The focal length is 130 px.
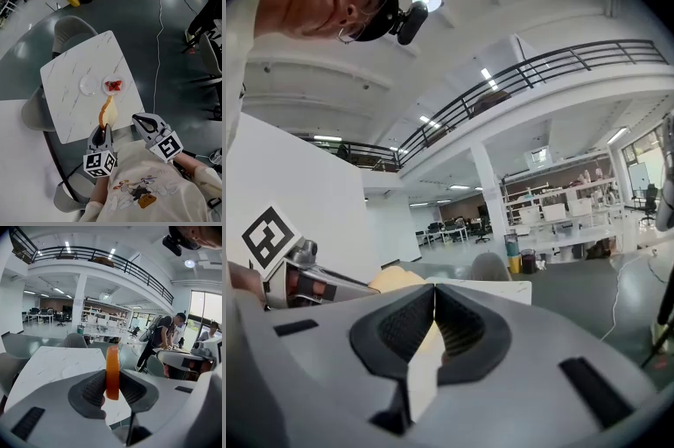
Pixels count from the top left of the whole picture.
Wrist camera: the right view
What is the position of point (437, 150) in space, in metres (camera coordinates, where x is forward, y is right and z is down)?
(2.613, -0.245, -1.580)

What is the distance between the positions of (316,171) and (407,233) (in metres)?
4.19

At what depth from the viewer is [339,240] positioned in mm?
1030

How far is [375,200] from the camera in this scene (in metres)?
4.18

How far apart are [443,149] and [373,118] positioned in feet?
12.91

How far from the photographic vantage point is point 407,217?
5.05 m

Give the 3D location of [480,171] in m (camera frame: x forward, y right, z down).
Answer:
(2.278, 0.572, -0.930)

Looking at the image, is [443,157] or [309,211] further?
[443,157]

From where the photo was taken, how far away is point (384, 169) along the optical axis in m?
3.59

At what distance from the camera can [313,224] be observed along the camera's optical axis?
821mm

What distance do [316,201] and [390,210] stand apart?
384.5cm

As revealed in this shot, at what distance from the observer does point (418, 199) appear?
5.57 meters

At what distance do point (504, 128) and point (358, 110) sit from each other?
5294 millimetres

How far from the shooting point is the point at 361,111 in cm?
338.6

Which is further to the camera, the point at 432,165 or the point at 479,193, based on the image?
the point at 479,193

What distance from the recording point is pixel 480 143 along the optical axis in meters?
2.19

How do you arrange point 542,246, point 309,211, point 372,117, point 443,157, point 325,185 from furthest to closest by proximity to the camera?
point 372,117 > point 443,157 > point 542,246 > point 325,185 > point 309,211

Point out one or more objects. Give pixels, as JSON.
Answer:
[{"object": "bread", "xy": [398, 281]}]
